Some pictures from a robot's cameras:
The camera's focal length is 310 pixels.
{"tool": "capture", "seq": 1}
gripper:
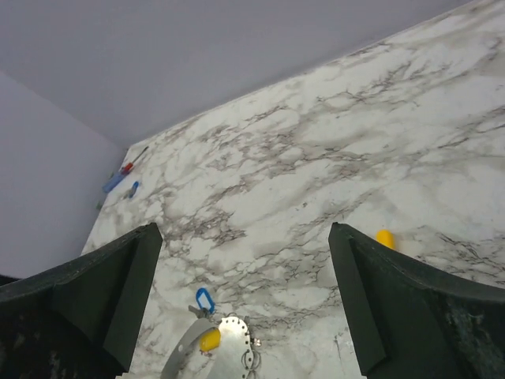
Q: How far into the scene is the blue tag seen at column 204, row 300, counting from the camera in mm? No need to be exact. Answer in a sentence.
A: It's about 457 mm away.
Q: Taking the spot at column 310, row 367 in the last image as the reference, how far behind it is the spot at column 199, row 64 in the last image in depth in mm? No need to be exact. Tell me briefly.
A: 318 mm farther.
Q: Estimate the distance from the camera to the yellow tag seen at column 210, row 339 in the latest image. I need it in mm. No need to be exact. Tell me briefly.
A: 412 mm, roughly.
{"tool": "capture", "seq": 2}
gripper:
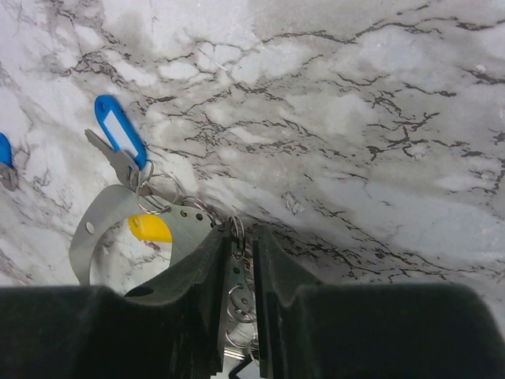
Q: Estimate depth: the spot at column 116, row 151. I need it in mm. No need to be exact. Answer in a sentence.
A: The camera is 187 mm from the spot at column 116, row 151.
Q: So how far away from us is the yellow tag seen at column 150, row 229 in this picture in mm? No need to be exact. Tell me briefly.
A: Around 188 mm.
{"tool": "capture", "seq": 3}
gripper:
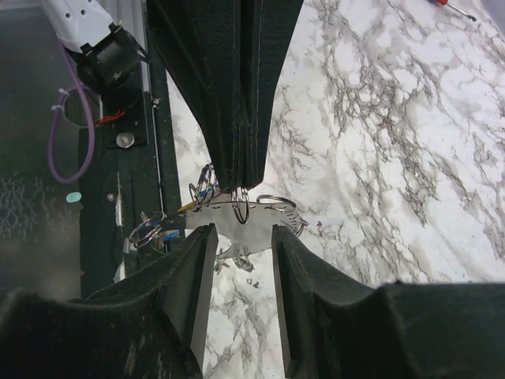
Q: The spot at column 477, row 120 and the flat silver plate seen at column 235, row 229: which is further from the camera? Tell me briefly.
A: Probably the spot at column 477, row 120.
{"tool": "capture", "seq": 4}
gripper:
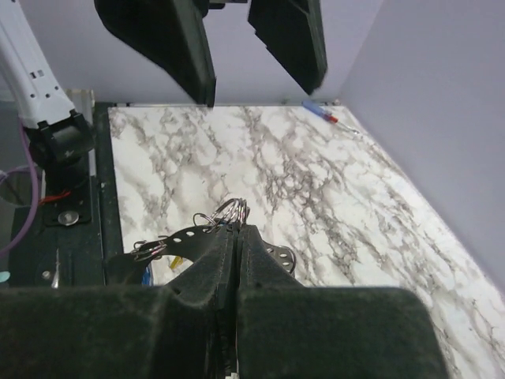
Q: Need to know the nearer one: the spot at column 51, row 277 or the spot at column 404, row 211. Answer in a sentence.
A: The spot at column 51, row 277 is nearer the lens.
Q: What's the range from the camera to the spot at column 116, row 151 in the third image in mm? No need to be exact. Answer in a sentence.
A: It's roughly 515 mm from the lens.
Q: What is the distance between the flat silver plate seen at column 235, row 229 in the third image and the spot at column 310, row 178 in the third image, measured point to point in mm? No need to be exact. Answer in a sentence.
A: I get 374 mm.
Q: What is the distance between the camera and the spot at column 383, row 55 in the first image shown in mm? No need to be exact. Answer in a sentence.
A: The camera is 484 mm from the spot at column 383, row 55 in the first image shown.
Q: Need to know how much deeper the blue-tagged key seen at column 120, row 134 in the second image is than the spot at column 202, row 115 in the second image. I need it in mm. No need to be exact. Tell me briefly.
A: 30 mm behind.
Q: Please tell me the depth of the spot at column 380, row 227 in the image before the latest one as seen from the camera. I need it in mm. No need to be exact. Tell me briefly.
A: 491 mm.
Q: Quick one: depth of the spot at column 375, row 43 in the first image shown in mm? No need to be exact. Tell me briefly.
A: Approximately 512 mm.
